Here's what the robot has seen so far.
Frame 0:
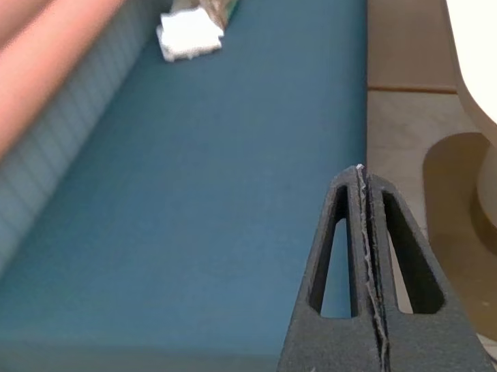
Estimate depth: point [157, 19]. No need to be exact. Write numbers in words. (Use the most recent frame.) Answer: one hundred twenty-two centimetres
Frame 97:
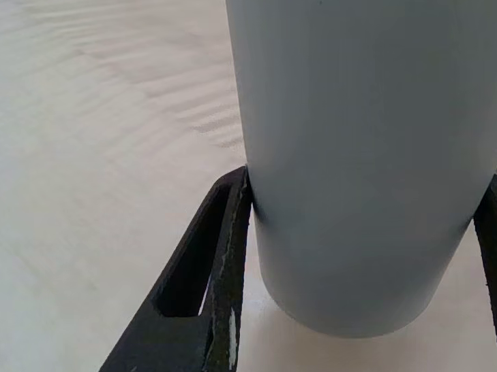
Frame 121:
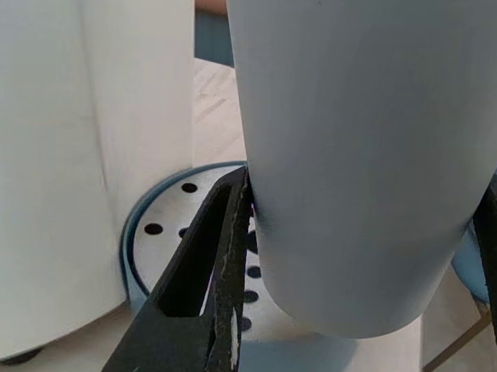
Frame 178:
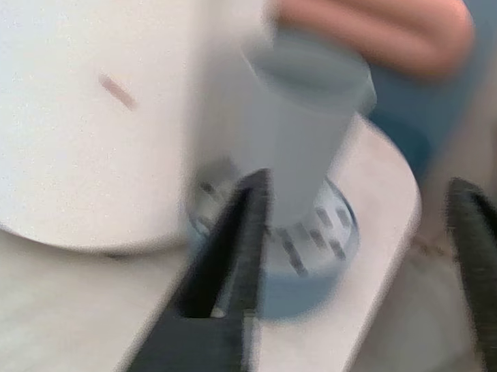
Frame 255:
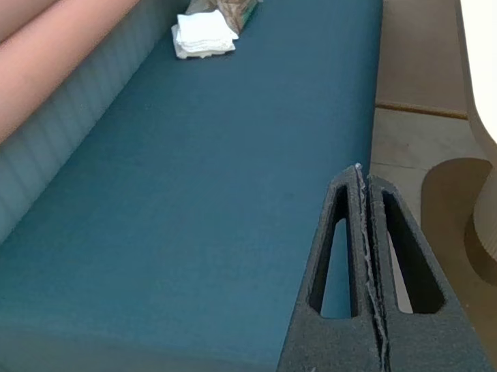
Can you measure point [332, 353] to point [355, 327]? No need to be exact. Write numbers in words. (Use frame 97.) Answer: five centimetres
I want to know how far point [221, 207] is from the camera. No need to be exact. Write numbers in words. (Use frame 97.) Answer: twelve centimetres
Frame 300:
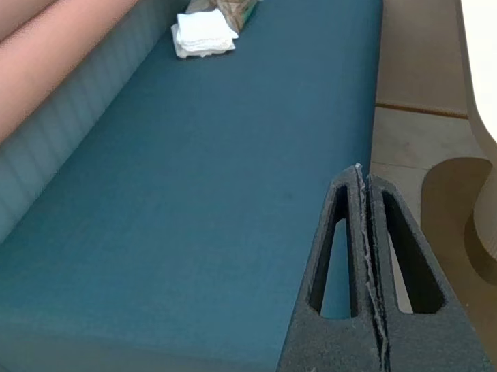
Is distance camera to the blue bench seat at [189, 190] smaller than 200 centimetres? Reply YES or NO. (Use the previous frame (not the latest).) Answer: YES
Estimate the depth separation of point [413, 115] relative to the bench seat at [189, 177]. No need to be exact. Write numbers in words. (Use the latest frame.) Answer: ninety-one centimetres
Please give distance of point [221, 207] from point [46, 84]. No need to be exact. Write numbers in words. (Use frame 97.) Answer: twenty-five centimetres
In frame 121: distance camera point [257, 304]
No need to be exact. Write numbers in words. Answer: twenty centimetres
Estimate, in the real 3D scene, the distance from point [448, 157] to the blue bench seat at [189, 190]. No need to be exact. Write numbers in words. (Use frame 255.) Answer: one hundred twelve centimetres
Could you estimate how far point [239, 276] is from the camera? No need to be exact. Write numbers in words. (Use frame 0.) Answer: sixty-six centimetres
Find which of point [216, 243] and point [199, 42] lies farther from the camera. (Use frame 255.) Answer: point [199, 42]
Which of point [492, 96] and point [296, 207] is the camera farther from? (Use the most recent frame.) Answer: point [296, 207]
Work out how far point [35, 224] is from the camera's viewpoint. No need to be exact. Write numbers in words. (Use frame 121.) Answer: twenty centimetres
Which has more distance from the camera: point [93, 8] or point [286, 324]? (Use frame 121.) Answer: point [286, 324]
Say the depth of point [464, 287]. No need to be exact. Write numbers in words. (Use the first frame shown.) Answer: one hundred seven centimetres
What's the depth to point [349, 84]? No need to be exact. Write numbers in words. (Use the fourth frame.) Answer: thirty centimetres
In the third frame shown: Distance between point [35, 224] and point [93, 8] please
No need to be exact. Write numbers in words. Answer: nine centimetres
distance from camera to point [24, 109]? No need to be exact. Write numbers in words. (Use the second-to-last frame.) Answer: sixty-seven centimetres
